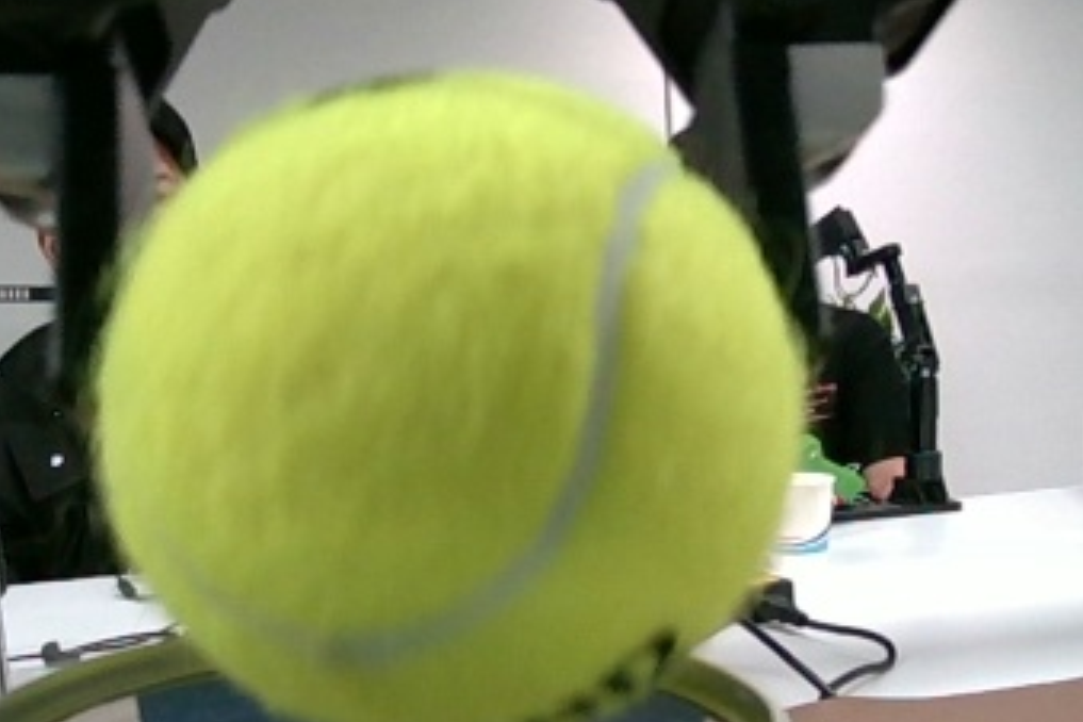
depth to the ball seen at x=442, y=416 (metres): 0.086
the ball seen at x=442, y=416_width (metres): 0.053
